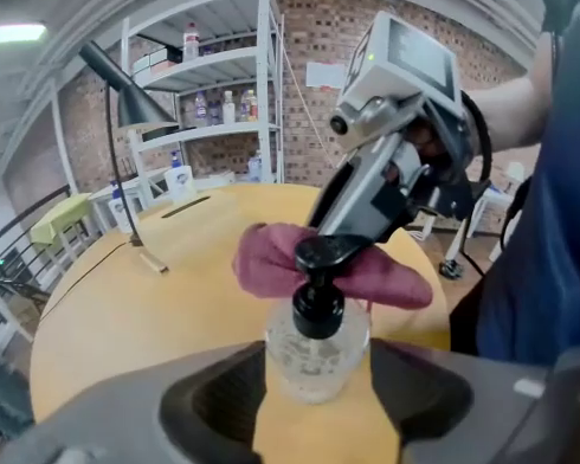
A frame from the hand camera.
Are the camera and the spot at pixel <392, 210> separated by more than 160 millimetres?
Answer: No
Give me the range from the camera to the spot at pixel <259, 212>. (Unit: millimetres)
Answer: 505 millimetres
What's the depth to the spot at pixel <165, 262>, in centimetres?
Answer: 30.3 centimetres
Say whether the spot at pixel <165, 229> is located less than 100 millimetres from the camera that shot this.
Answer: No
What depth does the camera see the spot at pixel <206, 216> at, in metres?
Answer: 0.371 metres
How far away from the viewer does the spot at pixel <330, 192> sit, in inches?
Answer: 6.2 inches
